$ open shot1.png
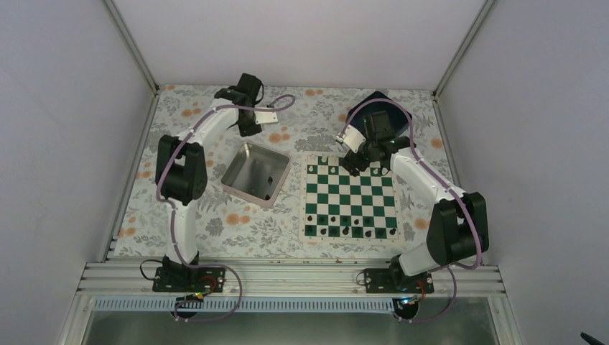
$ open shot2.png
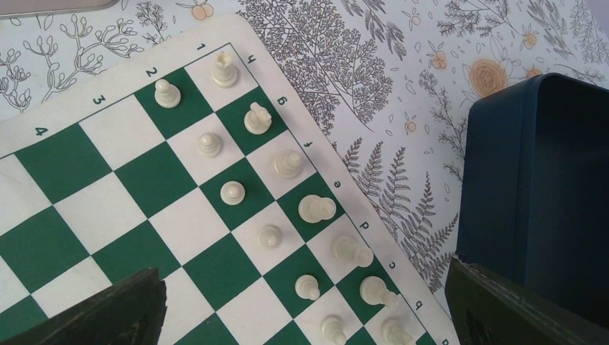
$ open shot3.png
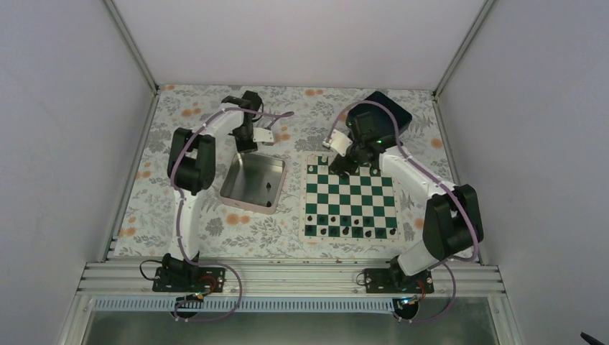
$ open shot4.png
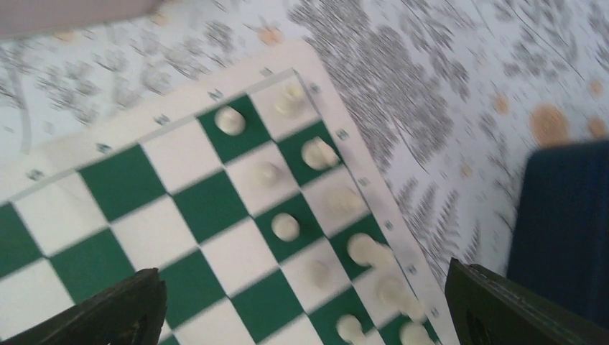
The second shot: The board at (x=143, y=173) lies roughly 151 mm from the fingertips.
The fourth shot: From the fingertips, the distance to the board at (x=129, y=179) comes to 145 mm.
